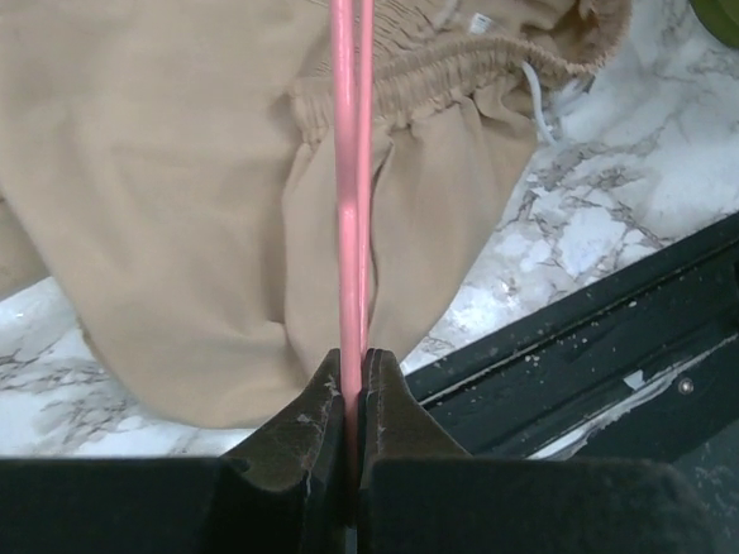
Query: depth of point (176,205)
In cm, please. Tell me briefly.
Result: About 28.7 cm.
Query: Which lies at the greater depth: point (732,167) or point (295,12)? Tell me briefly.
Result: Point (732,167) sits farther back.
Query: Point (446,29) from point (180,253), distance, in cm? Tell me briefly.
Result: About 20.0 cm, straight-line.
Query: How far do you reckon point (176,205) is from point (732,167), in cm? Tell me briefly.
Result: Best guess: 40.4 cm.
